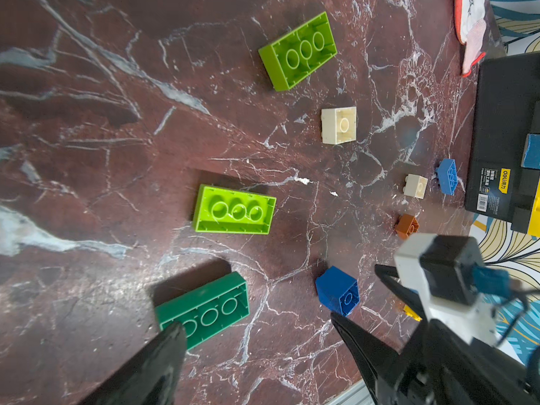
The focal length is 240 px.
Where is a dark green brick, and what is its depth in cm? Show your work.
Location: (201, 310)
Endpoints: (195, 289), (216, 334)
Apparent size = sqrt((216 - 195)**2 + (334 - 289)**2) = 50 px
Physical size ~ 3.7 cm
Distance from the camera = focal length * physical size / apparent size = 240 * 3.7 / 50 = 17.8 cm
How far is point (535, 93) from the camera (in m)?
0.454
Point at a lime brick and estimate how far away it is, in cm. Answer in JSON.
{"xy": [235, 211], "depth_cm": 19.9}
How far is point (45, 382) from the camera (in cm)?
14.6
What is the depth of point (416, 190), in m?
0.378
